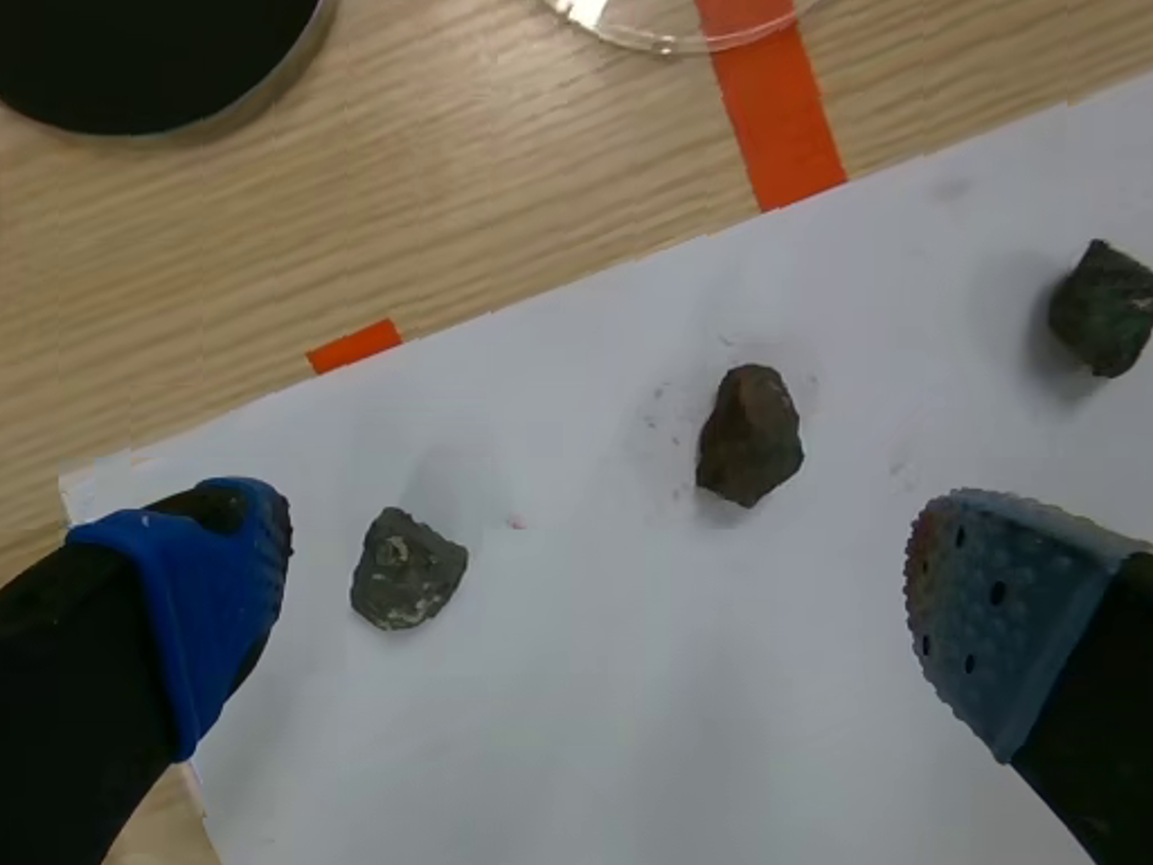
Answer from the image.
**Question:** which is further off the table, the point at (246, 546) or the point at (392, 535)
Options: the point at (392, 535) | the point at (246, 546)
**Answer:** the point at (246, 546)

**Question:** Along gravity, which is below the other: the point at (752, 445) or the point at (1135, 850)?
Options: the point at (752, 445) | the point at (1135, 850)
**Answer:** the point at (752, 445)

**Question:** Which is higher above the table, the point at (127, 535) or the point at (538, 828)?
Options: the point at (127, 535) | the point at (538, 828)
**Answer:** the point at (127, 535)

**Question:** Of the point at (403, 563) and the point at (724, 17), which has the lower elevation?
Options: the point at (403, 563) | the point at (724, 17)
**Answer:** the point at (724, 17)

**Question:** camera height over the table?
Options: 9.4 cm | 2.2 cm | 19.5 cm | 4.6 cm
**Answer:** 19.5 cm

